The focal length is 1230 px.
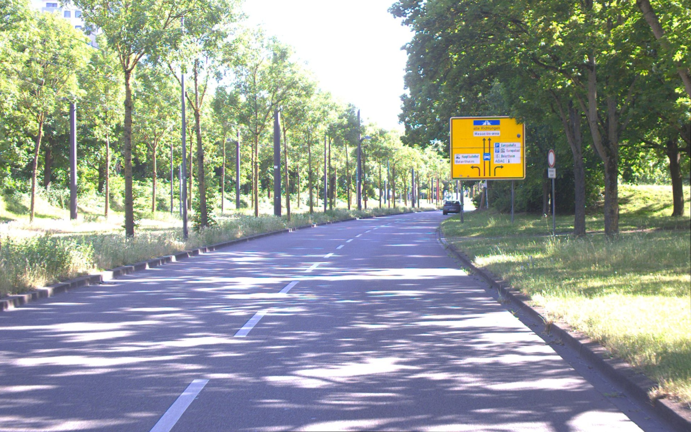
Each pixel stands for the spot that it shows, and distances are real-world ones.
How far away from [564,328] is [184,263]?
600 inches

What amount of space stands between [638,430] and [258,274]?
628 inches

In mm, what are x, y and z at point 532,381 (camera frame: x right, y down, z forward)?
(1579, 1403, 10288)

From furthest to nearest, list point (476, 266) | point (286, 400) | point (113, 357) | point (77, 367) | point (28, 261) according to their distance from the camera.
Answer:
point (476, 266) → point (28, 261) → point (113, 357) → point (77, 367) → point (286, 400)

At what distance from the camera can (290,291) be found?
63.7 feet

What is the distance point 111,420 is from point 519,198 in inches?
2414

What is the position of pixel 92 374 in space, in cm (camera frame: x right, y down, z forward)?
(-214, 138, 1051)

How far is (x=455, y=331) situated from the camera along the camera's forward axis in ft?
45.4

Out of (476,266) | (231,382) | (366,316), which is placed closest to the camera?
(231,382)

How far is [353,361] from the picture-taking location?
1115 centimetres

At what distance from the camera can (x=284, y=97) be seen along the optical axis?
52.2m

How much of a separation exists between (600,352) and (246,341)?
373 cm

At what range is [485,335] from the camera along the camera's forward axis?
13368 millimetres

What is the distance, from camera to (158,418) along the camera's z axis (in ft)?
27.4

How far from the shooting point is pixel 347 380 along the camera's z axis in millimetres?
10095

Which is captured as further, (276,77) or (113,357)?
(276,77)

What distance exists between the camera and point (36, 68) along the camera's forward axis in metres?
50.9

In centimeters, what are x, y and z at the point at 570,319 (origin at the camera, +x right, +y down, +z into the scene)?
(252, 119, 1365)

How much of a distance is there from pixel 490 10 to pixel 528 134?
31.4 meters

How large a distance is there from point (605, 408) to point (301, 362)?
3.10m

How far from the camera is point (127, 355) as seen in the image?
37.7ft

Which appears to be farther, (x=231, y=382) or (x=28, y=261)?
(x=28, y=261)

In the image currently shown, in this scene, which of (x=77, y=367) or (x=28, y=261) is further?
(x=28, y=261)
